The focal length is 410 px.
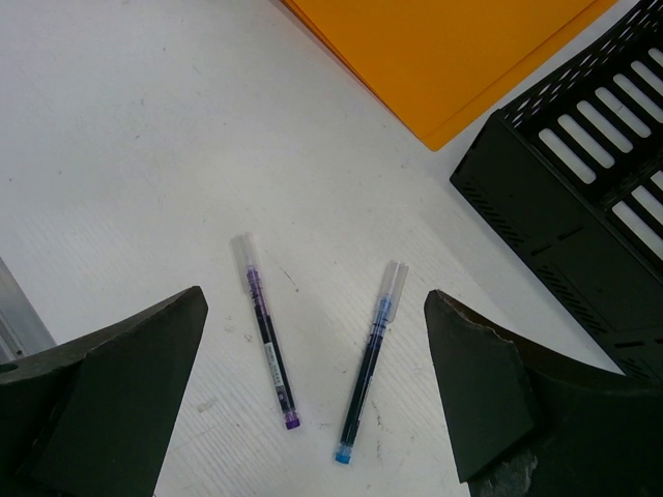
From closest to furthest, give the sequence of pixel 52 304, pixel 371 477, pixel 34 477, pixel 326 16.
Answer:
pixel 34 477 < pixel 371 477 < pixel 52 304 < pixel 326 16

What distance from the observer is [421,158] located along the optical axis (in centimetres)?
33.0

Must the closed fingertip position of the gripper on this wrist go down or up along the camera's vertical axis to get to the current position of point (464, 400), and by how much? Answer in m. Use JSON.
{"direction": "down", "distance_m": 0.023}

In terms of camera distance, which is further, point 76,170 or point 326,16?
point 326,16

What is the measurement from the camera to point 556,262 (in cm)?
27.4

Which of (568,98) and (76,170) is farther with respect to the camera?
(568,98)

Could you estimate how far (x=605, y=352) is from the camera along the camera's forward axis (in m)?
0.289

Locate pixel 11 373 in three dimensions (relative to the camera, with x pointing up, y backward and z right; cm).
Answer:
(-2.1, -7.2, -5.7)

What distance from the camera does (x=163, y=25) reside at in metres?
0.363

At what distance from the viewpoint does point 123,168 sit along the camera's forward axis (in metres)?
0.322

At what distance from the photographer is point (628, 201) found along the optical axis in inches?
12.61

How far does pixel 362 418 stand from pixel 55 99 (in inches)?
14.04

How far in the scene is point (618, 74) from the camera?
0.355 meters

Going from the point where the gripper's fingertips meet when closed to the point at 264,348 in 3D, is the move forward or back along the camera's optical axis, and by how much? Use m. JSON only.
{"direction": "forward", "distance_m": 0.136}

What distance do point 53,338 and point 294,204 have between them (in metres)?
0.197

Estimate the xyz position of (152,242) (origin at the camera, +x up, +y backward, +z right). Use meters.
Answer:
(0.009, -0.305, -0.135)

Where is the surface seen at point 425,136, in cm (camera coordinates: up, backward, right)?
(9.8, -33.6, 7.7)

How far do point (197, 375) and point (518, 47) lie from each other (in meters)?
0.385

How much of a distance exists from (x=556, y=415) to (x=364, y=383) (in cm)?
21.8

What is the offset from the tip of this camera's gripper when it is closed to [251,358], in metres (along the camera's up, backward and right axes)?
(-0.056, -0.133, -0.050)

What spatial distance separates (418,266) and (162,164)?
21.8 centimetres

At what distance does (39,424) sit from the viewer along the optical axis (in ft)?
0.217

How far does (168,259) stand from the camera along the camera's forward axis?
0.302 metres

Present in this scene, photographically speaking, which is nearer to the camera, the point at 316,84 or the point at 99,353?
the point at 99,353

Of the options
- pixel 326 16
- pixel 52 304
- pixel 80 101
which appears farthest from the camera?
pixel 326 16

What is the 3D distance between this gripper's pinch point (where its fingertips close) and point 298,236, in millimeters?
164

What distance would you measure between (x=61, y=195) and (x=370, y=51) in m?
0.282
